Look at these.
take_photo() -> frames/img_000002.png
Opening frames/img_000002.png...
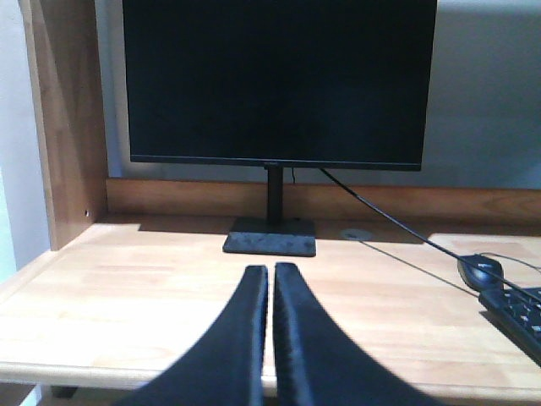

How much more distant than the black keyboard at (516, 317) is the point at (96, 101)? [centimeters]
around 34.7 centimetres
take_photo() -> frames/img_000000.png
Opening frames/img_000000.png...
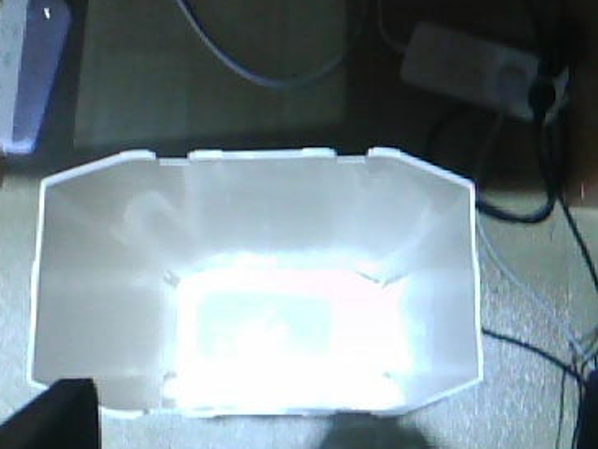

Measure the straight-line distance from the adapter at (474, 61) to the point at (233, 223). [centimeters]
around 39.8 centimetres
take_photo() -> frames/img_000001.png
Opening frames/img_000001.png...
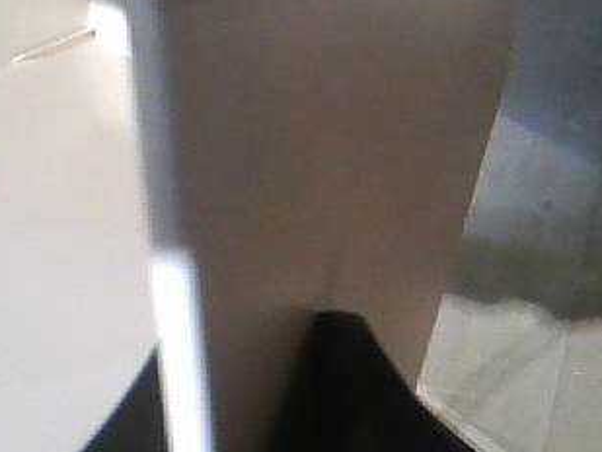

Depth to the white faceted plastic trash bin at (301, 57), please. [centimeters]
around 10.4 centimetres
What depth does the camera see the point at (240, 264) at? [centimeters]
around 9.4 centimetres
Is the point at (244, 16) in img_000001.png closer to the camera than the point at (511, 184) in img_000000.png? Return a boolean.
true
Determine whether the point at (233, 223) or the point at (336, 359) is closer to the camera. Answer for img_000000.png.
the point at (233, 223)
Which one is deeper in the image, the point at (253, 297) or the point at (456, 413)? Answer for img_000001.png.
the point at (456, 413)
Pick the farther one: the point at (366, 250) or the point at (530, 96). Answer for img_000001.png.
the point at (530, 96)
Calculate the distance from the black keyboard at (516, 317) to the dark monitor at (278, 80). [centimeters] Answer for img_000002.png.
around 50.3 centimetres
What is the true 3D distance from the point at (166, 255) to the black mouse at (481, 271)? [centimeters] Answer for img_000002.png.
around 51.2 centimetres
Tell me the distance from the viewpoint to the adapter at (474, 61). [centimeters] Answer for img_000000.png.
around 103.8 centimetres
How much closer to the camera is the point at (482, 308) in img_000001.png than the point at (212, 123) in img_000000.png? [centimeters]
34.0 centimetres
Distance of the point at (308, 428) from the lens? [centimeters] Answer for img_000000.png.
around 106.7 centimetres
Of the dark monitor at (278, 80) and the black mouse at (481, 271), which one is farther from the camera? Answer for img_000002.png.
the dark monitor
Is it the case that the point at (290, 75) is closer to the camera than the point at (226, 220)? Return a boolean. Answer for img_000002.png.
true
